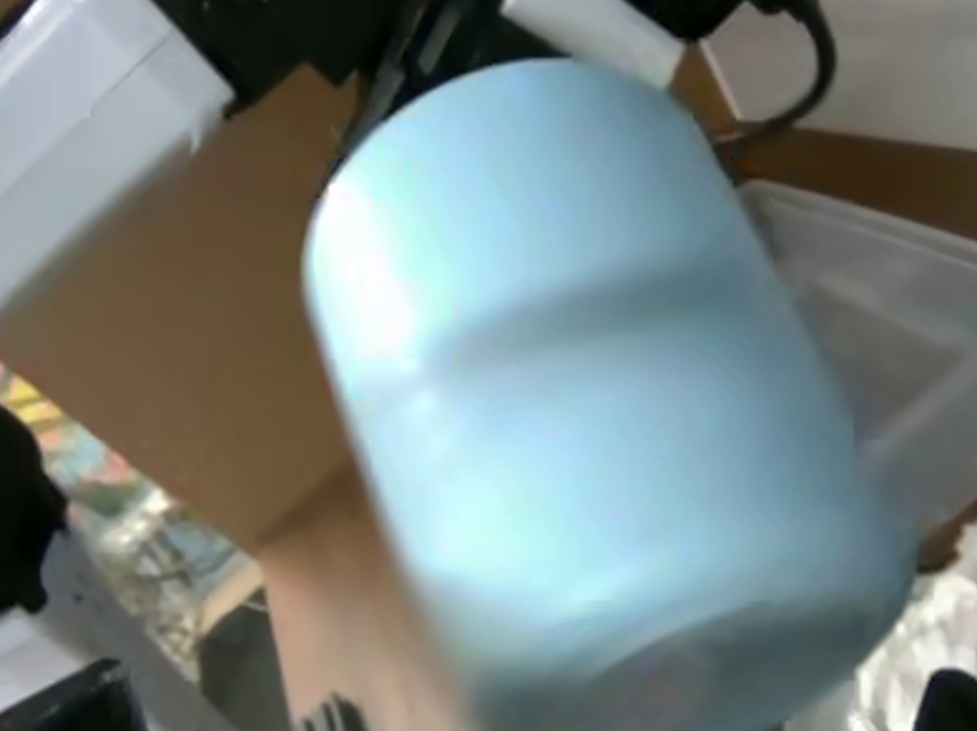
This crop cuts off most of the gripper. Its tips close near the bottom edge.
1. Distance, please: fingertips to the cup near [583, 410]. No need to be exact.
The cup near [583, 410] is 0.04 meters away.
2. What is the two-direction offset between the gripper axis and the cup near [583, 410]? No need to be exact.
It's 0.01 meters right and 0.02 meters up in the gripper's frame.
